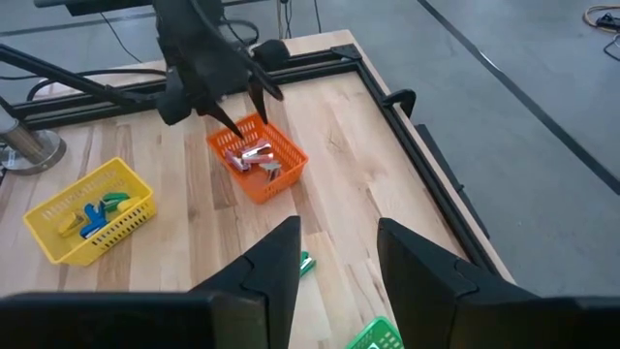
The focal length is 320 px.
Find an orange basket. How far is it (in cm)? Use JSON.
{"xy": [262, 189], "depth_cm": 48.5}
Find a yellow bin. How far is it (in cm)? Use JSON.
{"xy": [119, 182], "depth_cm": 53.4}
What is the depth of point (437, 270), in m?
0.067
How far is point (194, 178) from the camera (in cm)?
56.3
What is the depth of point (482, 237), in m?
0.476
